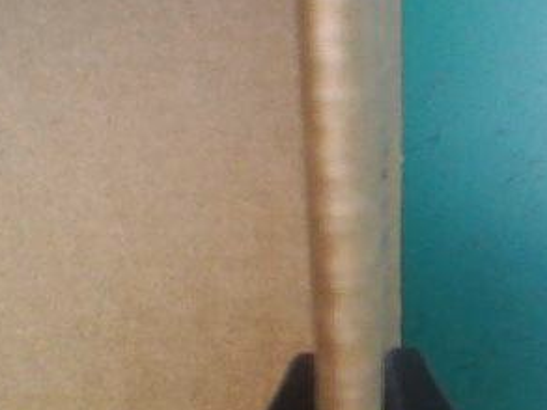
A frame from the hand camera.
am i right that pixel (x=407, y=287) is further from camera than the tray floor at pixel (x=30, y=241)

yes

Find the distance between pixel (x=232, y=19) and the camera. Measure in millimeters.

187 millimeters

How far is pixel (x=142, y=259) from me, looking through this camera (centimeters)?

19.8 centimeters

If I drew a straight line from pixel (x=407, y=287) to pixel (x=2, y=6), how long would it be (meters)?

0.167 meters

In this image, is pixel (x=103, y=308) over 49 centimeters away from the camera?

no

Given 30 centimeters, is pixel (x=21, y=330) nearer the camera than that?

yes

